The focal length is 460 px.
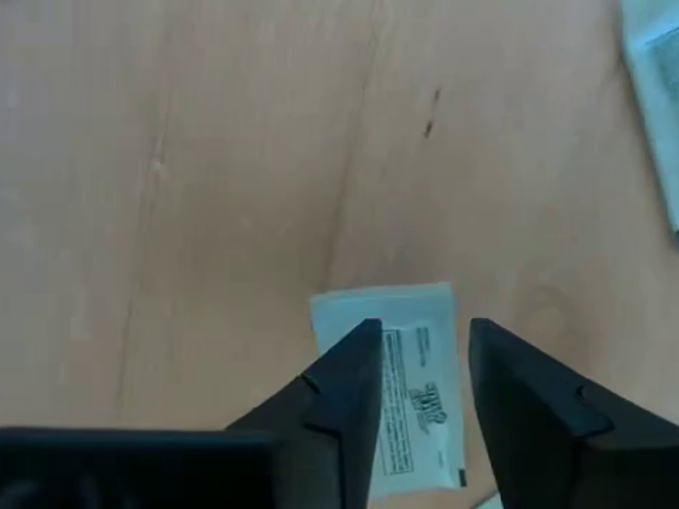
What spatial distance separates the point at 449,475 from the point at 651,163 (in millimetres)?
97

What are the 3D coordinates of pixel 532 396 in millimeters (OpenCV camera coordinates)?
(29, 22, 68)

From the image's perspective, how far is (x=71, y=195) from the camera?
0.368 ft

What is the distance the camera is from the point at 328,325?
0.12 m

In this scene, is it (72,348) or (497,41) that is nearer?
(497,41)

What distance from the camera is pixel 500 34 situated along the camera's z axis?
0.317 ft

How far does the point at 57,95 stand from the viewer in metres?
0.11

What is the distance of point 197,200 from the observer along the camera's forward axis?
110 mm

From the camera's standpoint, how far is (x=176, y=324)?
11.9cm

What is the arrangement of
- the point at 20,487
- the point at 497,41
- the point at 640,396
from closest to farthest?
the point at 20,487, the point at 497,41, the point at 640,396

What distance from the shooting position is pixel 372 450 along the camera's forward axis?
0.09 m

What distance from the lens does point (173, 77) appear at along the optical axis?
10.3 cm

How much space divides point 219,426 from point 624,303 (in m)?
0.11

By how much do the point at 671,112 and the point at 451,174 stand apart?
1.99 inches

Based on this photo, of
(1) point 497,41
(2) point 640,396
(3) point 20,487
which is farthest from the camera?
(2) point 640,396

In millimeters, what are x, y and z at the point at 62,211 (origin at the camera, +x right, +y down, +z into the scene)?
(-66, -10, 113)

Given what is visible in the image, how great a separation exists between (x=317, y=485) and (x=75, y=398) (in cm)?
10.6

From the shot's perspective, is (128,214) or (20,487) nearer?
(20,487)

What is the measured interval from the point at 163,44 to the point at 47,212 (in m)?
0.05

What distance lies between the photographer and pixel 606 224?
0.347 ft

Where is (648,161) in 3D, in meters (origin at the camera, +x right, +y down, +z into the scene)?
(0.072, -0.022, 0.101)

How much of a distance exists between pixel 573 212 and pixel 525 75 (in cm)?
3.4
